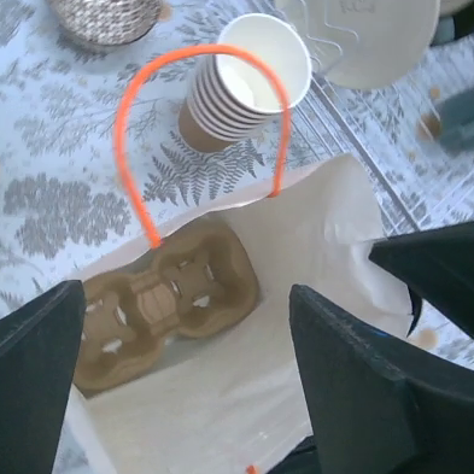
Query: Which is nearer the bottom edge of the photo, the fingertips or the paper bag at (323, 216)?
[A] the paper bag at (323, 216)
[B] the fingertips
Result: B
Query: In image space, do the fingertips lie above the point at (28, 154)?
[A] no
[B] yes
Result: A
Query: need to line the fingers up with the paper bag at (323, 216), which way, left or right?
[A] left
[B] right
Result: B
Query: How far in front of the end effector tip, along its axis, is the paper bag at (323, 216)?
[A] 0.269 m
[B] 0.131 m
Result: B
